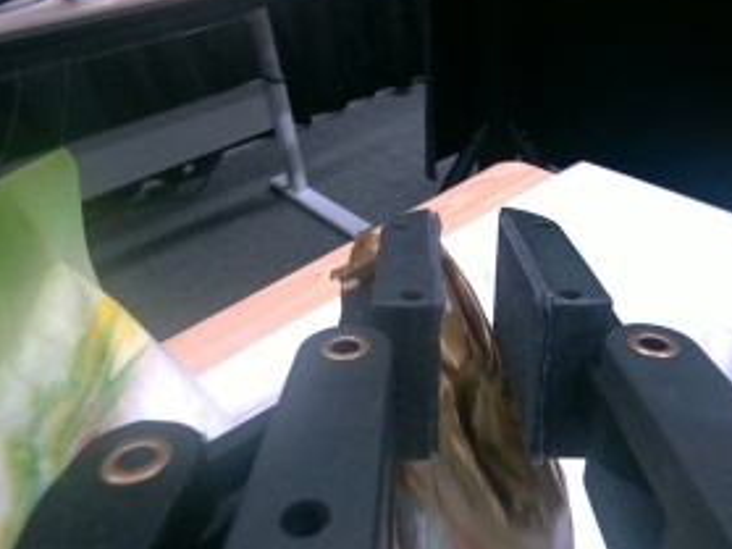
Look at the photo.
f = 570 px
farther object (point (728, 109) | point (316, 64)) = point (316, 64)
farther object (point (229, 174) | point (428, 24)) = point (229, 174)
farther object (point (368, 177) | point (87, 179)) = point (368, 177)
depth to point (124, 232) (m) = 1.9
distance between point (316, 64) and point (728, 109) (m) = 1.6
